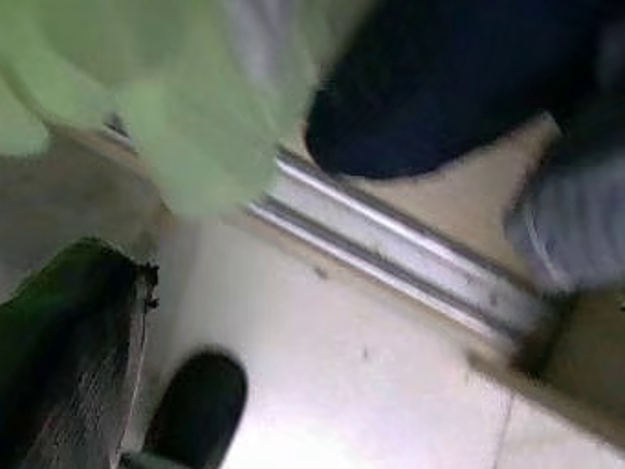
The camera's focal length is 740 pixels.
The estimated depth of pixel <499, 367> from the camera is 22.9 inches.
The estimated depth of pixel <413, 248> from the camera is 22.8 inches.
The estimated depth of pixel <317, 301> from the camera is 25.6 inches.
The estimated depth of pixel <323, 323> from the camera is 25.6 inches.
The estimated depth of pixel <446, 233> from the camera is 22.8 inches.
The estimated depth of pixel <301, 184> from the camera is 22.6 inches.
